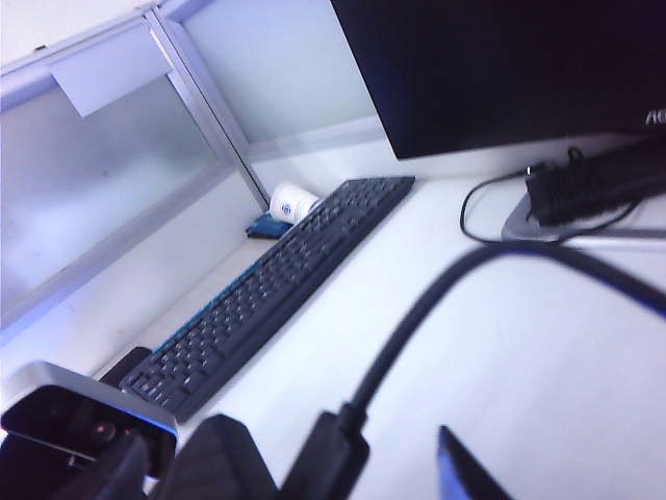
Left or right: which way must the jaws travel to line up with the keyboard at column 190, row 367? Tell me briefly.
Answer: Left, no doubt.
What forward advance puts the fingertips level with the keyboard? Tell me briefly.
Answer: Looks like 11.6 inches.
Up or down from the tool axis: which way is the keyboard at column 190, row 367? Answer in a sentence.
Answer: You'd move down.
